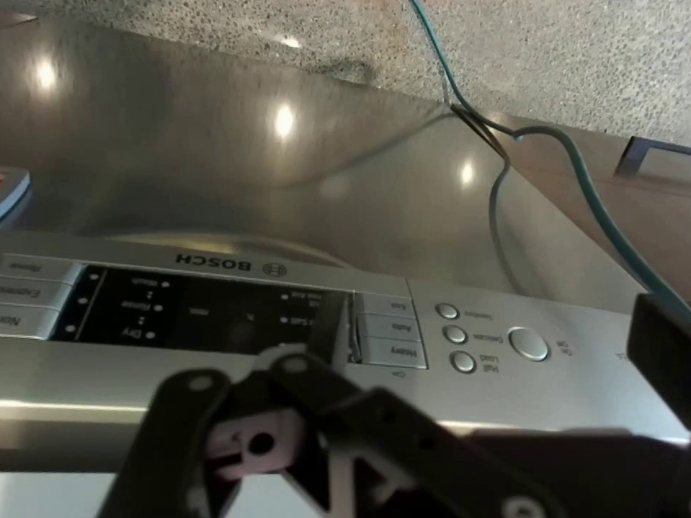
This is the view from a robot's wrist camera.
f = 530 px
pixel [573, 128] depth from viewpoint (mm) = 917
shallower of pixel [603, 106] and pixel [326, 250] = pixel [326, 250]
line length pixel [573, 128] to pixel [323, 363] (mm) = 936
